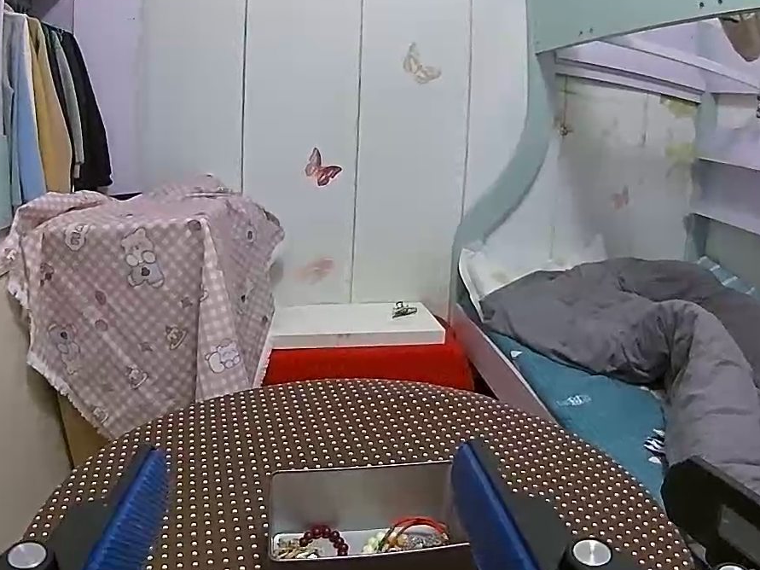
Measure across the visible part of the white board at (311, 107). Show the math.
Actual size ≈ 37.8 cm
Endpoints: (244, 106), (358, 109)
Size in the image = √((358 − 244)² + (109 − 106)²) = 114 px
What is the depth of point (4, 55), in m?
1.049
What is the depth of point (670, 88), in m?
1.605
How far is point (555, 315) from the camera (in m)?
1.410
